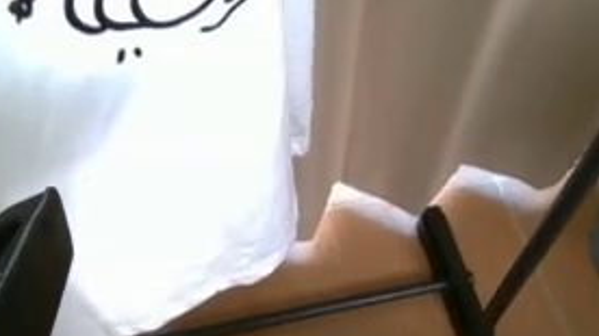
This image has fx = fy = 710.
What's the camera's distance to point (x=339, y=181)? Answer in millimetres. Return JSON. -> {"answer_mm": 1039}
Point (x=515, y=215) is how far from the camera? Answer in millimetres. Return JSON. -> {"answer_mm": 1074}
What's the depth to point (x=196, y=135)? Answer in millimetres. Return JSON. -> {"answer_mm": 454}
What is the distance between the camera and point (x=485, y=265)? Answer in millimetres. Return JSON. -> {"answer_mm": 1019}
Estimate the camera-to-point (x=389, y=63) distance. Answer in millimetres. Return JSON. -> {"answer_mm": 838}
